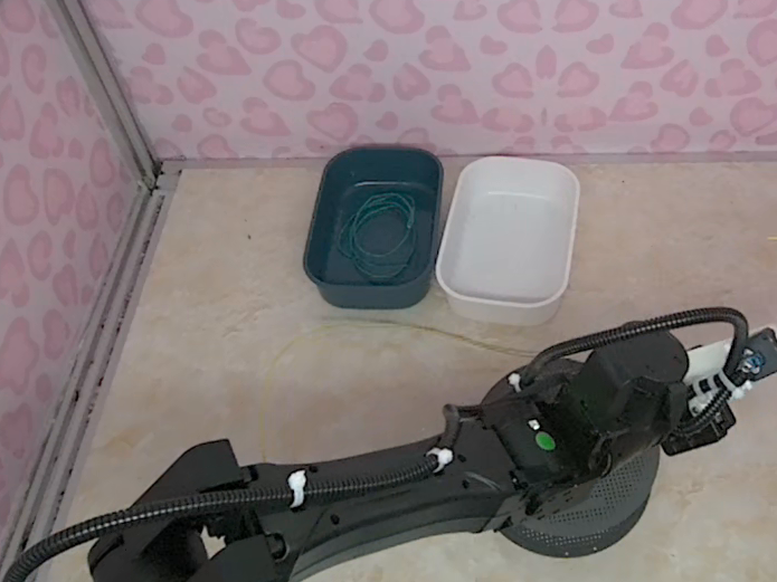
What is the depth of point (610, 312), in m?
1.065
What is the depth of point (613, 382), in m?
0.564
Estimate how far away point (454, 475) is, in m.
0.534
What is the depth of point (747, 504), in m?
0.910
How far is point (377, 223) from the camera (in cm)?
116.0
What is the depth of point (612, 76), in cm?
115.3
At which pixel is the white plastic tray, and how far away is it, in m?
(509, 236), 1.160 m
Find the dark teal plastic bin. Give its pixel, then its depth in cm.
(375, 237), 116.3 cm
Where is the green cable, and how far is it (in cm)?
(382, 268), 109.3 cm
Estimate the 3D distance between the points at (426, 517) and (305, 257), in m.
0.580
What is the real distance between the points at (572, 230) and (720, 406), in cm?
42.3
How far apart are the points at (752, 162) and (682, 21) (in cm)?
27.2
